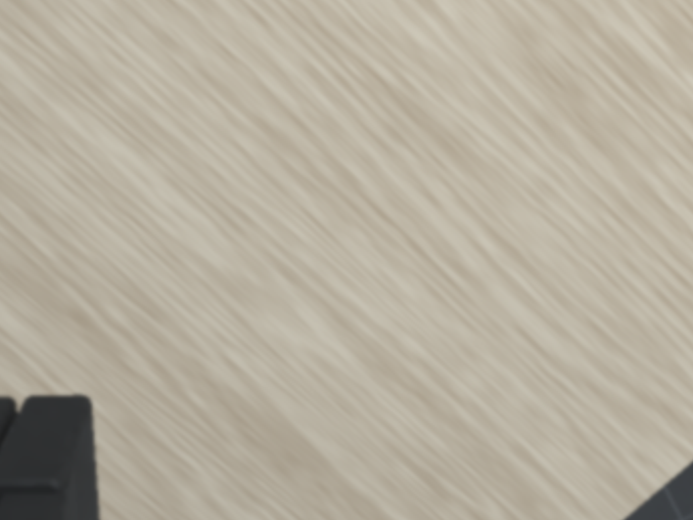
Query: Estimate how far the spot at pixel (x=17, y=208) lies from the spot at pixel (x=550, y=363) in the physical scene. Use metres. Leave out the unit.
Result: 0.160
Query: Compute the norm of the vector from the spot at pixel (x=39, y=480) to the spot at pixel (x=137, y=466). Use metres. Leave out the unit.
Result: 0.224
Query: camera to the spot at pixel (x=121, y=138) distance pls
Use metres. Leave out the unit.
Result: 0.305
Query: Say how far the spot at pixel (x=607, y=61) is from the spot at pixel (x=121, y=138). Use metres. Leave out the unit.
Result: 0.133
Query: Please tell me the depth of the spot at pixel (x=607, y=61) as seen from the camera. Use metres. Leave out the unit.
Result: 0.309
